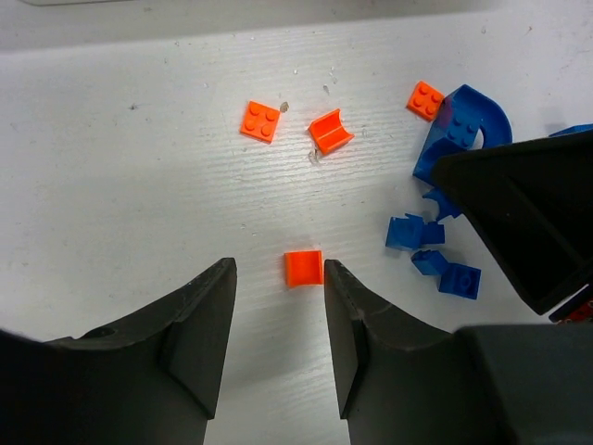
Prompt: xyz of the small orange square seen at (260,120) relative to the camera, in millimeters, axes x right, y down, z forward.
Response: (-18, -51, 174)

